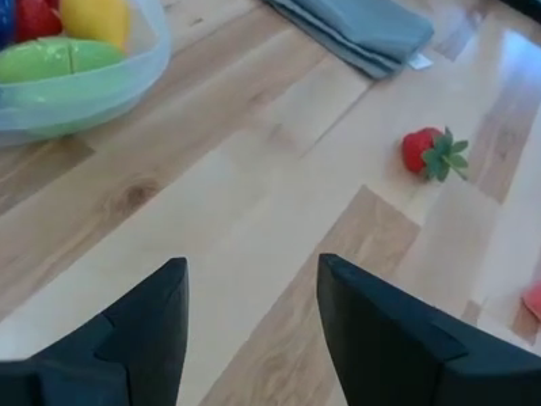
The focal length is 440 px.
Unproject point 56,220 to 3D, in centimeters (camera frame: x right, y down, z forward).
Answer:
(-10.9, 0.9, 21.1)

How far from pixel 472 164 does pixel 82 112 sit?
295 millimetres

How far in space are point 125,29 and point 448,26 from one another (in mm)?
375

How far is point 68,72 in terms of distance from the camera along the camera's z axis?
21.0 cm

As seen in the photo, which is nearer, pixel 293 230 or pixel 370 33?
pixel 293 230

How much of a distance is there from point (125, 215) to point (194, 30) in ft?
0.603

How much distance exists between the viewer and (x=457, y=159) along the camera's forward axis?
327 millimetres

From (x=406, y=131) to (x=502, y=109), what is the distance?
0.131 m

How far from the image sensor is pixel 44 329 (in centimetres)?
18.1

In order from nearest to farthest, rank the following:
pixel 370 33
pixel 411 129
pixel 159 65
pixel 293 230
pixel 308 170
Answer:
pixel 159 65 < pixel 293 230 < pixel 308 170 < pixel 411 129 < pixel 370 33

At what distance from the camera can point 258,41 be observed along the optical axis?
36.2cm

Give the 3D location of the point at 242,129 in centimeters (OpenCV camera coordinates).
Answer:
(-2.0, -4.9, 29.6)

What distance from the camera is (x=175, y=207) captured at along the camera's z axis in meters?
0.242

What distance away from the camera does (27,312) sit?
0.181 metres

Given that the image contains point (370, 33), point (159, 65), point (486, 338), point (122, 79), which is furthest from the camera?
point (370, 33)

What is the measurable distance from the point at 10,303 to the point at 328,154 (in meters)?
0.218

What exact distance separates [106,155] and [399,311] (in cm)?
20.9

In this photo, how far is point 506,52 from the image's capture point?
0.508m

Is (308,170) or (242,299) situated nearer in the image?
(242,299)

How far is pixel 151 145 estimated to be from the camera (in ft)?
0.854

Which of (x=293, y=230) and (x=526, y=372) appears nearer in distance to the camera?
(x=526, y=372)

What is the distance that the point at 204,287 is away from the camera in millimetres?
221

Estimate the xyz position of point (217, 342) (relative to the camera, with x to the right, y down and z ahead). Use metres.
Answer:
(-0.026, 0.066, 0.207)
